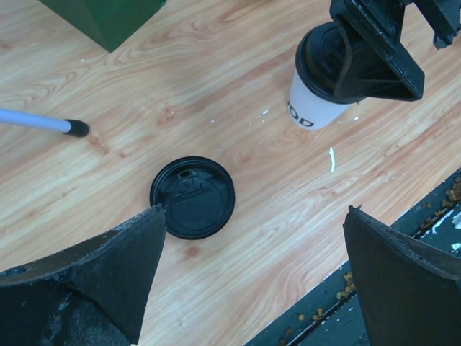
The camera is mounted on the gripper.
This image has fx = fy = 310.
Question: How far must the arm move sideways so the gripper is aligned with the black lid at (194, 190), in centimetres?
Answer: For the black lid at (194, 190): 7.1 cm left.

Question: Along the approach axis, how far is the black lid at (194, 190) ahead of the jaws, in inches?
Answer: 5.1 in.

